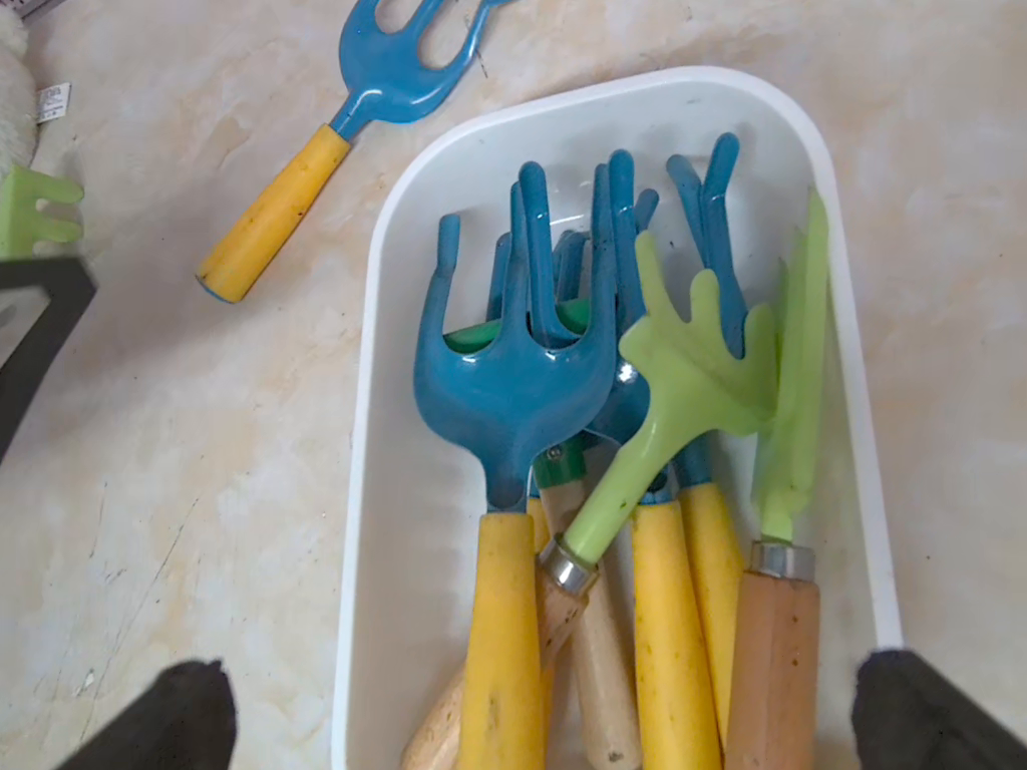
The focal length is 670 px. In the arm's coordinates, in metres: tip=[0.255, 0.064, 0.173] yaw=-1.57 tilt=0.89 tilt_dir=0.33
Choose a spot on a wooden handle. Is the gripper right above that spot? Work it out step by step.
Wooden handle: at (773, 690)
Going straight down, the gripper lands at: (696, 655)
Offset right in the picture ≈ 0.023 m
Offset up in the picture ≈ -0.007 m
Picture right, in the arm's axes = (cos(yaw), sin(yaw)) = (cos(-1.57), sin(-1.57)) = (0.001, -1.000)
Picture up, in the arm's axes = (-sin(yaw), cos(yaw)) = (1.000, 0.001)
Move = offset right × picture right + offset up × picture up = 0.023 × (0.001, -1.000) + (-0.007) × (1.000, 0.001) = (-0.007, -0.023) m
Target = tip + move = (0.255, 0.064) + (-0.007, -0.023) = (0.248, 0.041) m
Distance to move = √((-0.007)² + (-0.023)²) = 0.024 m
Lined up (within 0.02 m)? 0.024 ≥ 0.02, so no
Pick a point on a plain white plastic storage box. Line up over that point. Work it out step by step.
Plain white plastic storage box: at (666, 113)
Going straight down, the gripper lands at: (696, 655)
Offset right in the picture ≈ 0.007 m, ignoring height (the point only appears left of the landing spot because of the viewpoint)
Offset up in the picture ≈ 0.167 m
Picture right, in the arm's axes = (cos(yaw), sin(yaw)) = (cos(-1.57), sin(-1.57)) = (0.001, -1.000)
Picture up, in the arm's axes = (-sin(yaw), cos(yaw)) = (1.000, 0.001)
Move = offset right × picture right + offset up × picture up = 0.007 × (0.001, -1.000) + 0.167 × (1.000, 0.001) = (0.167, -0.007) m
Target = tip + move = (0.255, 0.064) + (0.167, -0.007) = (0.422, 0.057) m
Distance to move = √(0.167² + (-0.007)²) = 0.167 m
Lined up before the move (within 0.02 m)? 0.167 ≥ 0.02, so no
